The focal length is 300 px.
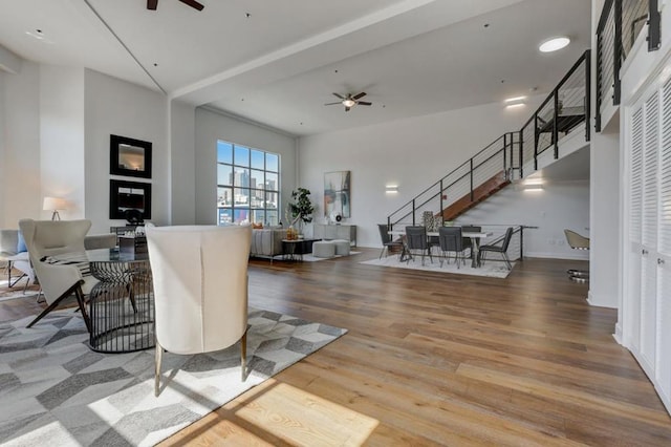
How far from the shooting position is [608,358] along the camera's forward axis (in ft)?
7.76

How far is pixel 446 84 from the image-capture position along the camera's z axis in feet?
23.8

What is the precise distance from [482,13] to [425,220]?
4.45 m

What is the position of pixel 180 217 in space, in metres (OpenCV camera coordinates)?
(-4.08, -0.15, 8.04)

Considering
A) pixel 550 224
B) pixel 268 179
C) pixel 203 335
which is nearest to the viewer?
pixel 203 335

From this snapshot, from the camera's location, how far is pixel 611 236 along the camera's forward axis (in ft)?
11.6

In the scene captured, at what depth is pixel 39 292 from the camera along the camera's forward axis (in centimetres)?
423

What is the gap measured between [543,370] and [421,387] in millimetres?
953

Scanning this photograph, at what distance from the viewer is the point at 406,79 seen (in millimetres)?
6969

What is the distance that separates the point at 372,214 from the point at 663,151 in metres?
8.88

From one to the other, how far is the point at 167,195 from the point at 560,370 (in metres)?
8.40

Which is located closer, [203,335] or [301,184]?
[203,335]

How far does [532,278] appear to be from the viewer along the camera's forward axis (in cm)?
532

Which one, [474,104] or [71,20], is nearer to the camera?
[71,20]

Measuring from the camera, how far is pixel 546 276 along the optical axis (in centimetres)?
547

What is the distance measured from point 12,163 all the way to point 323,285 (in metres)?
7.00

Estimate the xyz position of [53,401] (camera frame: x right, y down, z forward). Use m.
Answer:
(-1.66, 1.05, 1.80)

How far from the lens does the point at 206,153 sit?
911 cm

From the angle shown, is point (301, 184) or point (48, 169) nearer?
point (48, 169)

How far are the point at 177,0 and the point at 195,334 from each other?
15.4 feet

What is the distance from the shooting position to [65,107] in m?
6.50

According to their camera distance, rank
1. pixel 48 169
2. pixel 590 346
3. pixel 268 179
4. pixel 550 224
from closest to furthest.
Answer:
pixel 590 346, pixel 48 169, pixel 550 224, pixel 268 179

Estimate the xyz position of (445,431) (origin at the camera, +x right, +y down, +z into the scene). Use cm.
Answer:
(57, 107, 157)
